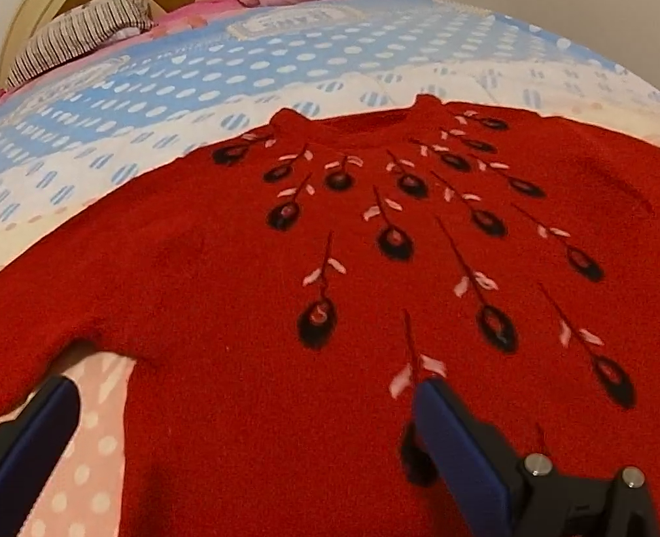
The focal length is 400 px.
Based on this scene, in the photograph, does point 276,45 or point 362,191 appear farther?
point 276,45

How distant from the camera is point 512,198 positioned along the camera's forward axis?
25.2cm

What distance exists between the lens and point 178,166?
1.019 ft

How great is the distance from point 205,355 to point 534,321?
16.0 centimetres

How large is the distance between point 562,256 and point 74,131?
23.50 inches

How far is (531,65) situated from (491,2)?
63.01 inches

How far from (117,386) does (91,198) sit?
0.708ft

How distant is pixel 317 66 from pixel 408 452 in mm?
505

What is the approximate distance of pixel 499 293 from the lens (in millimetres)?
192

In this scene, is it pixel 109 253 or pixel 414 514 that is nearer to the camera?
pixel 414 514

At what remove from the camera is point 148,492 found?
0.131 metres

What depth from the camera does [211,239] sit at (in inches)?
9.54

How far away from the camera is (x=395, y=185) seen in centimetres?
27.4

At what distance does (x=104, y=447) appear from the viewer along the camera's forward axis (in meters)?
0.150

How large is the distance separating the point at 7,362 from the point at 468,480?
24.5 cm

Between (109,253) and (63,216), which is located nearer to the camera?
(109,253)

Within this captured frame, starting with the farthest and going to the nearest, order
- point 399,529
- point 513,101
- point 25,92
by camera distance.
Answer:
point 25,92
point 513,101
point 399,529

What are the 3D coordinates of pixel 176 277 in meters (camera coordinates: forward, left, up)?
(0.218, 0.087, -0.005)

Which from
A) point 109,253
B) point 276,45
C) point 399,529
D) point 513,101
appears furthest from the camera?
point 276,45

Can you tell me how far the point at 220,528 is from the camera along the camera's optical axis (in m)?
0.122

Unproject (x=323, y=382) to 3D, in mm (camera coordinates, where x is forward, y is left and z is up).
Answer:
(165, 2, -48)

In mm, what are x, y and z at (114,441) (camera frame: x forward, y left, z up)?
(153, 96, -82)

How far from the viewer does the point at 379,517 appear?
12.3cm
